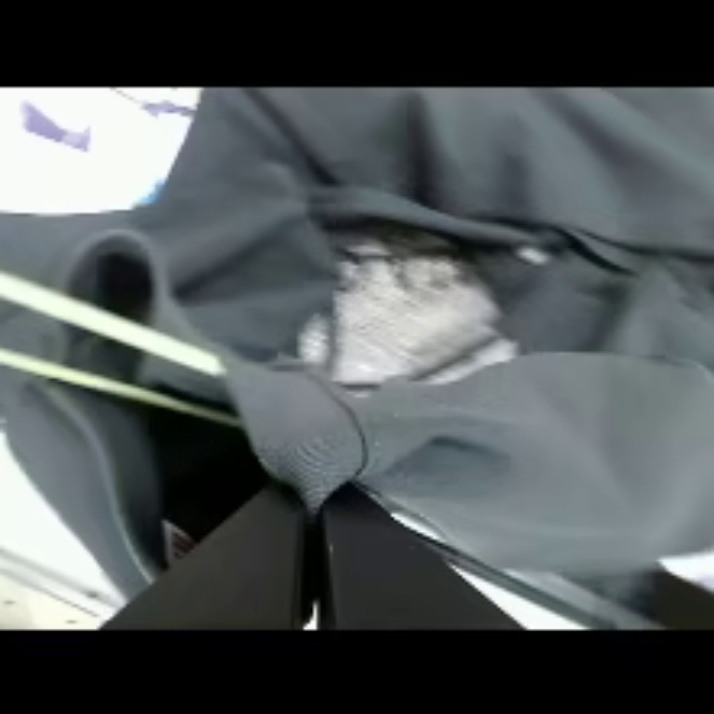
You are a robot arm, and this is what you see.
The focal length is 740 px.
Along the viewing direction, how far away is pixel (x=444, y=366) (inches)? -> 18.7 inches.
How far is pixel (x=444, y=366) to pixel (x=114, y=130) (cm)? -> 25.5 centimeters.
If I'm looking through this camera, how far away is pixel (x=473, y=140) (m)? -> 0.451 meters.
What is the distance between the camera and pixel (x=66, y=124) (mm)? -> 464 millimeters.
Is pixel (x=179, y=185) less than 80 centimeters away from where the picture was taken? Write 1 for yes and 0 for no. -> 1
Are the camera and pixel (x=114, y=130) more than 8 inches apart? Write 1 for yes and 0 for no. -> 1
